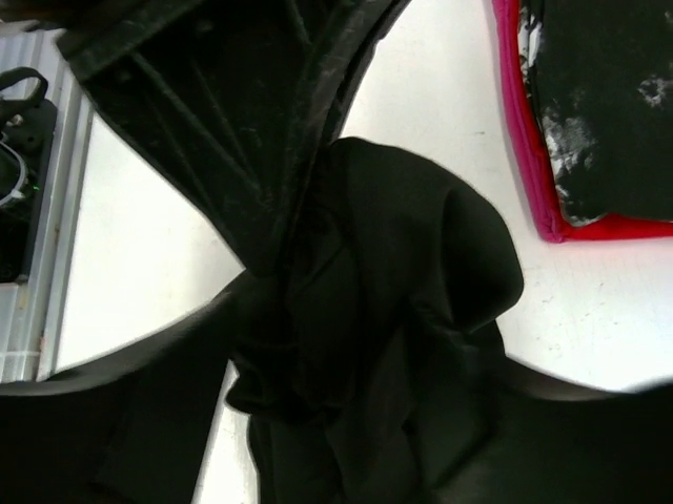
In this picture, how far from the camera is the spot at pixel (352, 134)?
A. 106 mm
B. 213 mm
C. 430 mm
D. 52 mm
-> C
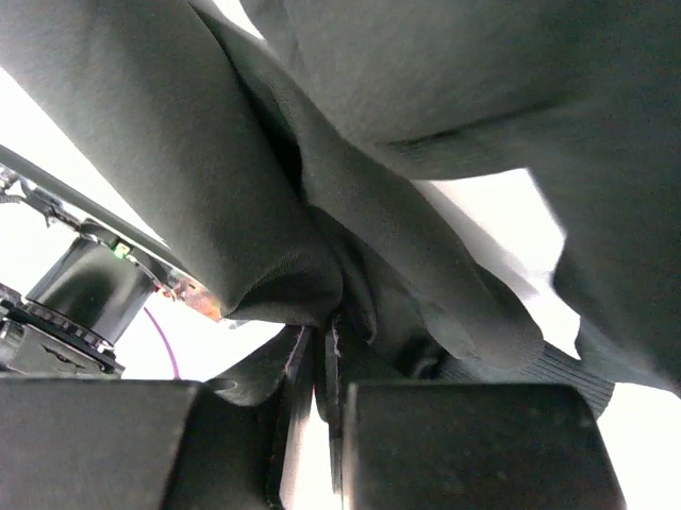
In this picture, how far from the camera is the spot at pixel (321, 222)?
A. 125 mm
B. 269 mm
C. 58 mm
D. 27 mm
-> A
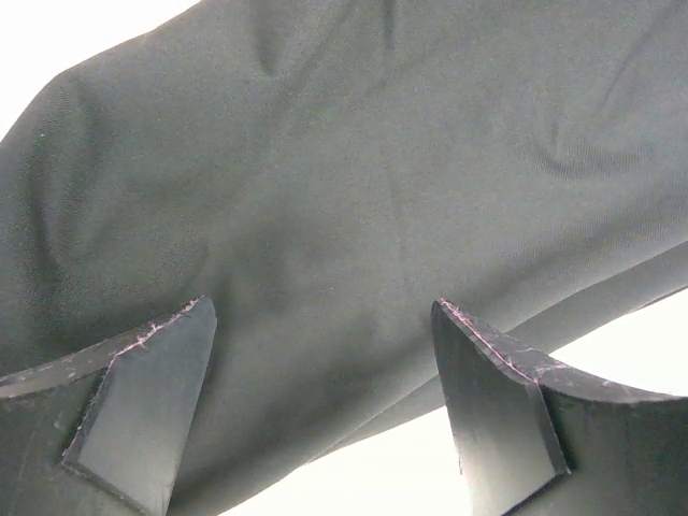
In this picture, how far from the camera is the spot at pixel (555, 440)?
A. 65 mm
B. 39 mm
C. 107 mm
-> A
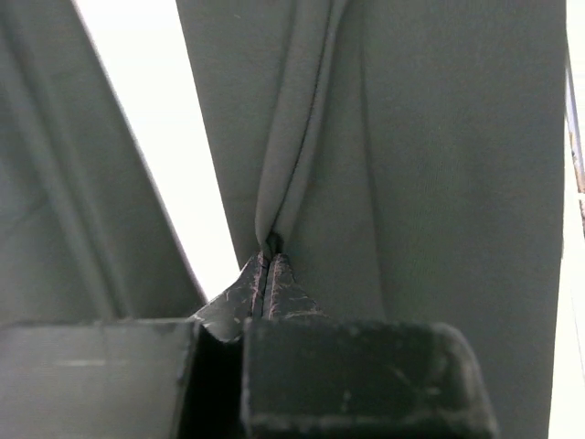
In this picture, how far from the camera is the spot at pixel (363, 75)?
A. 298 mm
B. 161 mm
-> B
